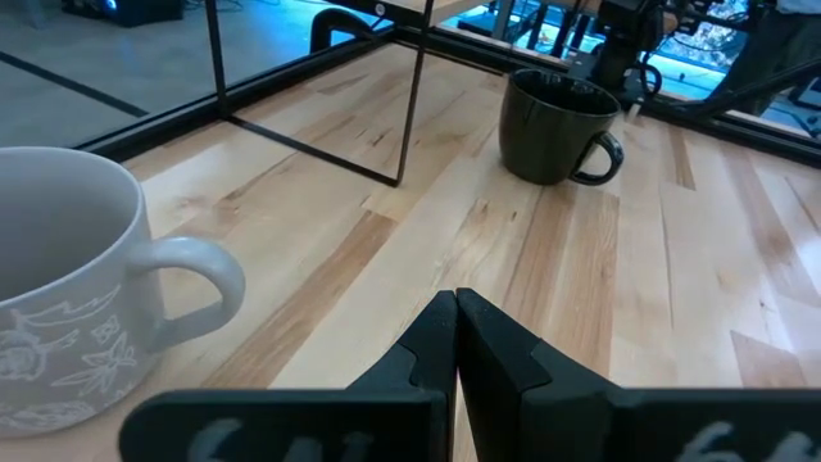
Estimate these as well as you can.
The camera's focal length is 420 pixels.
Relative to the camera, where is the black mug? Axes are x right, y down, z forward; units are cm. [12.7, -10.9, 36.2]
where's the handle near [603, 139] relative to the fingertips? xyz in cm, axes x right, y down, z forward [16.8, -10.9, 27.9]
